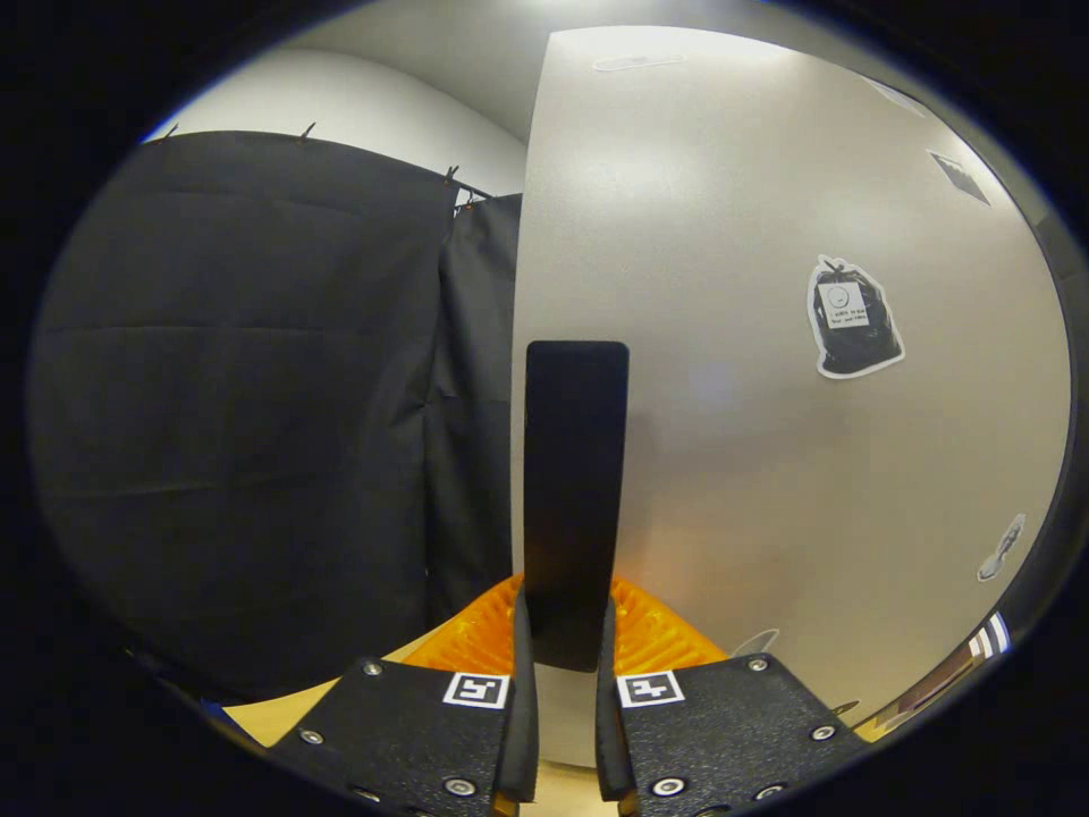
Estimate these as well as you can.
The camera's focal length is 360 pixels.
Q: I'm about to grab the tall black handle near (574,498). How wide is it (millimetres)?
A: 32 mm
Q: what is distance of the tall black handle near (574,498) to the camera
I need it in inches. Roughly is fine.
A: 4 in
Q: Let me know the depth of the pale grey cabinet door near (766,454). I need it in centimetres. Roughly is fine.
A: 13 cm
